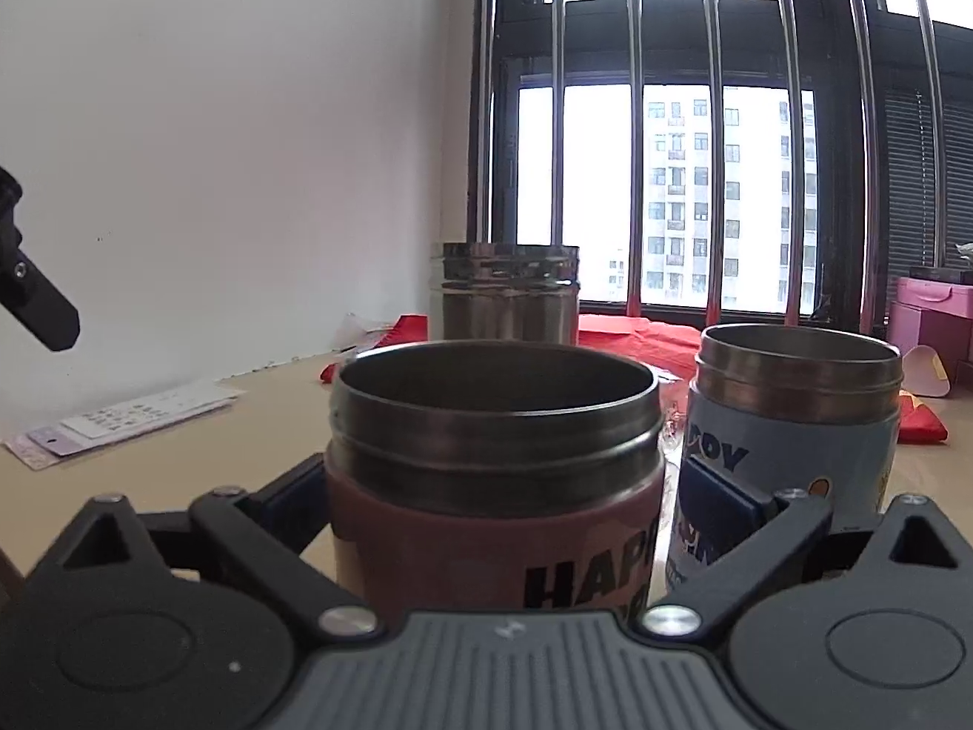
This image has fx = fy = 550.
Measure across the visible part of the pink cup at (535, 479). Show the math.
Real span: about 6.4 cm
Opposite edges: (328, 484), (662, 476)
Span in pixels = sqrt((662 - 328)^2 + (484 - 476)^2) = 334 px
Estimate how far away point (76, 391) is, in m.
0.396
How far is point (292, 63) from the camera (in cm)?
63.6
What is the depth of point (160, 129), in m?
0.461
